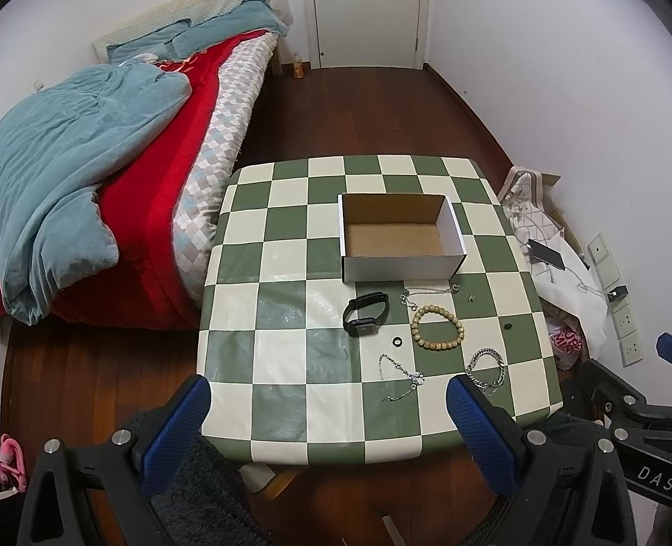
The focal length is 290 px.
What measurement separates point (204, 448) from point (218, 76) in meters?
1.183

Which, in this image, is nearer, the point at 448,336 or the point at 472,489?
the point at 448,336

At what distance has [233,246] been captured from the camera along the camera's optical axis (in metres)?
0.479

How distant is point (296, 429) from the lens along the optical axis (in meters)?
0.331

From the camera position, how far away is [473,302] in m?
0.416

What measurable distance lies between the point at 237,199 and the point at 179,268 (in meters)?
0.176

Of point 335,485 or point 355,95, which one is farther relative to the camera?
point 355,95

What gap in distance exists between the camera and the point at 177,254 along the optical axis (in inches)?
19.25

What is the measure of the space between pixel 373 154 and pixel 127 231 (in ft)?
3.675

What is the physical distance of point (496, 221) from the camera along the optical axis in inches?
19.69

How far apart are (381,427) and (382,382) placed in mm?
61

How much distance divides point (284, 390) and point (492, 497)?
772 mm

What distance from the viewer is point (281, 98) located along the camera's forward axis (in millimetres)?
1635

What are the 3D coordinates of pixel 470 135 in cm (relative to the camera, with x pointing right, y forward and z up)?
(77.9, 140.4, 80.4)

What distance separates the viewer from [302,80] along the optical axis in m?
1.790

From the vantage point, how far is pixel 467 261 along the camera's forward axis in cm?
45.4

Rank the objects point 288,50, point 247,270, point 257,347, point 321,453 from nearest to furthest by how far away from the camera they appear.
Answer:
point 321,453 → point 257,347 → point 247,270 → point 288,50

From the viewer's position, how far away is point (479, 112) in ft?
4.415

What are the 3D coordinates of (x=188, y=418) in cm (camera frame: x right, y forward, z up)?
(-5.1, 8.1, -5.0)

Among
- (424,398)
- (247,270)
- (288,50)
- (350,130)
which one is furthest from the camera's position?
(288,50)

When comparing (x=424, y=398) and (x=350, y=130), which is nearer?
(x=424, y=398)

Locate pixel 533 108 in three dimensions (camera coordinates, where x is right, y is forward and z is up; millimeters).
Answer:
(859, 880, 732)

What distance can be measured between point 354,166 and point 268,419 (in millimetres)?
496
